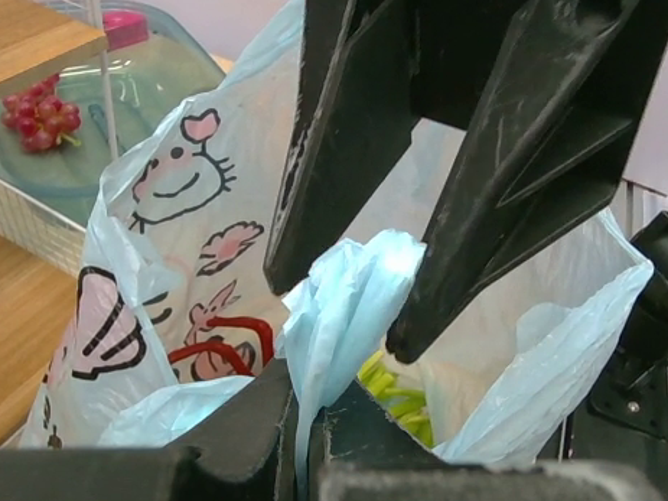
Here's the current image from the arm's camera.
**Question:** how far away is the spot at (411, 340) from the camera in this shot
Reply in plain English.
**Answer:** 117 millimeters or so.

**Question:** Between the spot at (331, 240) and the spot at (625, 41), which is further from where the shot was taken? Reply in plain English.
**Answer:** The spot at (331, 240) is more distant.

**Question:** Of the green leek at pixel (398, 397) and the bag at pixel (341, 311), which lies nearer to the camera? Reply in plain English.
**Answer:** The bag, by the look of it.

**Question:** what is the distance from camera to the spot at (85, 302) minus the distance to the spot at (508, 71)
Reply in plain English.
**Answer:** 119 millimeters behind.

